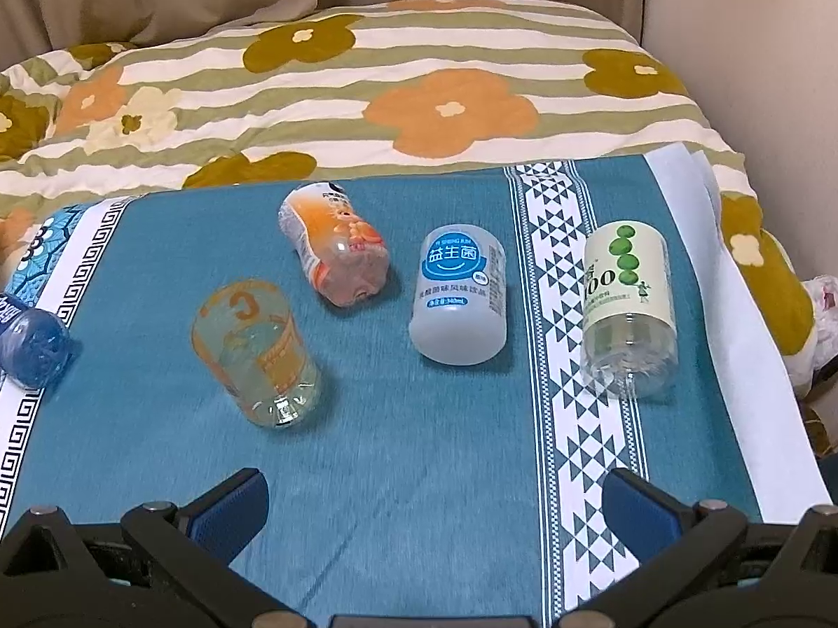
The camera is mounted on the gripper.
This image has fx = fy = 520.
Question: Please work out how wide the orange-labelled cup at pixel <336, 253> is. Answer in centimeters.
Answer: About 5.4 centimeters.

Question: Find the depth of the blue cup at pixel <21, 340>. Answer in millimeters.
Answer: About 316 millimeters.

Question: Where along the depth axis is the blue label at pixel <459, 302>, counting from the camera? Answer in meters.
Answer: About 0.305 meters.

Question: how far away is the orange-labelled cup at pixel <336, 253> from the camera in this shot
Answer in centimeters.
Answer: About 33.8 centimeters.

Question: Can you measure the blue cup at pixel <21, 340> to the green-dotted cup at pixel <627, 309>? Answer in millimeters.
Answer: About 437 millimeters.

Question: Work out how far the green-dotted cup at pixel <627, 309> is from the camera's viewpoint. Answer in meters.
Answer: About 0.295 meters.

